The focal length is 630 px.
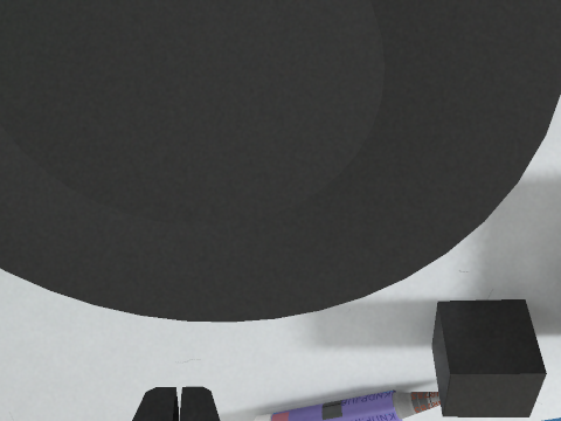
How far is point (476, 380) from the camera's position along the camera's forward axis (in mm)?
283

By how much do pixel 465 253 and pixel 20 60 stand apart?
197 mm

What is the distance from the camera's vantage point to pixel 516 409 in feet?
0.985

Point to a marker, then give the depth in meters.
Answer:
(362, 408), 0.366 meters

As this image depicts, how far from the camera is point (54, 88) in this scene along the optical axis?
0.720ft

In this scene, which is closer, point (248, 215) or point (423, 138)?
point (423, 138)

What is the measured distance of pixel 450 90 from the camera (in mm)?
209

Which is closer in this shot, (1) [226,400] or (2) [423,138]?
(2) [423,138]

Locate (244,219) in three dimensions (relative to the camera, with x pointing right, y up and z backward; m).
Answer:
(-0.015, -0.004, -0.265)

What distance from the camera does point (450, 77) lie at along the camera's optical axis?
20.5 cm

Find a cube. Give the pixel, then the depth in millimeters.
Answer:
(486, 358), 284 millimeters

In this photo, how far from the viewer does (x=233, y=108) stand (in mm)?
224

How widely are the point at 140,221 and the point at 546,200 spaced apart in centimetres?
16.5

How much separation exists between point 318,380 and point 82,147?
202 mm

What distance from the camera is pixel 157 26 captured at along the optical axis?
20.1cm

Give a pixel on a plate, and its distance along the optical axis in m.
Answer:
[210, 139], 0.235 m

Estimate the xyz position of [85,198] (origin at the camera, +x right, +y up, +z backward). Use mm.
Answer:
(-81, 5, -259)

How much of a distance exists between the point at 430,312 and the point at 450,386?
0.131 ft

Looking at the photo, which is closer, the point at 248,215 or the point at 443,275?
the point at 248,215

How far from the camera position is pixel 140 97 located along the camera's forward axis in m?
0.222
